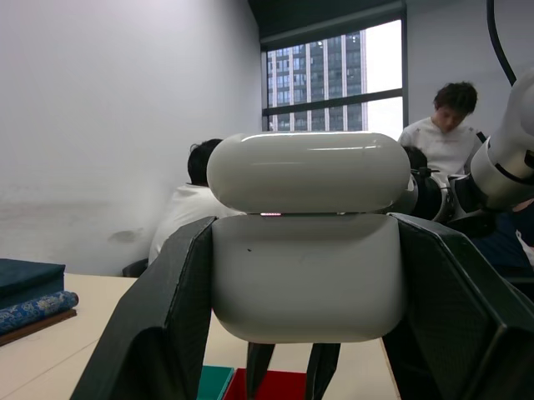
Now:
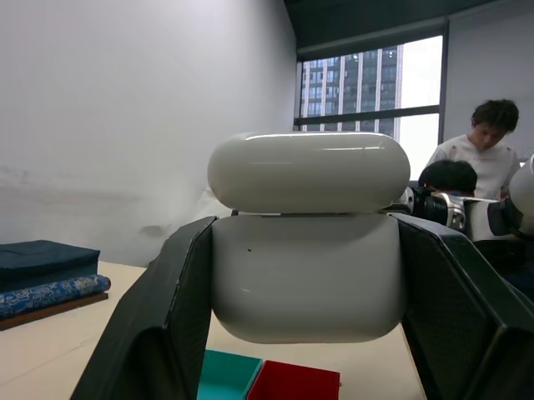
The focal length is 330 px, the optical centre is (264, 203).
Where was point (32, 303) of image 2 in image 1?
out of view
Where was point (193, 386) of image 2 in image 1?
on the gripper
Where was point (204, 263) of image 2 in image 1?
on the gripper
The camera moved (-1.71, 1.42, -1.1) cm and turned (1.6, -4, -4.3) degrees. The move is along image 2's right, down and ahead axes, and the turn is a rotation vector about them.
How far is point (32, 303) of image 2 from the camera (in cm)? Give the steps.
In image 1: out of view, so can't triangulate
Depth: about 51.9 cm
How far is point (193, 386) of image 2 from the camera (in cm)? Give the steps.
In image 1: it moves with the camera, so can't triangulate
Depth: about 6.9 cm
